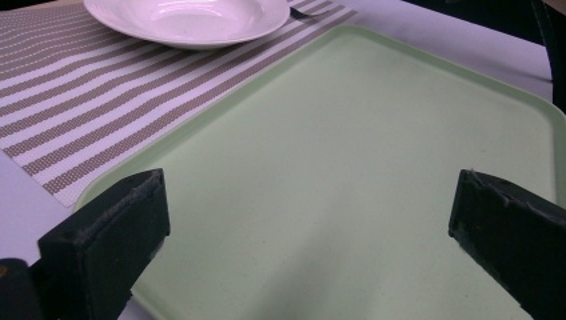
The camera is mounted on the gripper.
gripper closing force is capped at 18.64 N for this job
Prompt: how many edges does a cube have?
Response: a cube has 12 edges.

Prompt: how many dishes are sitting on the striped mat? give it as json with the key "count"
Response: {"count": 1}

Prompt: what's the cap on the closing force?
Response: 18.64 N

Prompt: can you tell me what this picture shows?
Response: a gripper's two dark fingers are over an empty pale green tray, with a white dish on a striped placemat behind it.

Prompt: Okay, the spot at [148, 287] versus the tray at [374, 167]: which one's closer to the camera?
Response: spot at [148, 287]

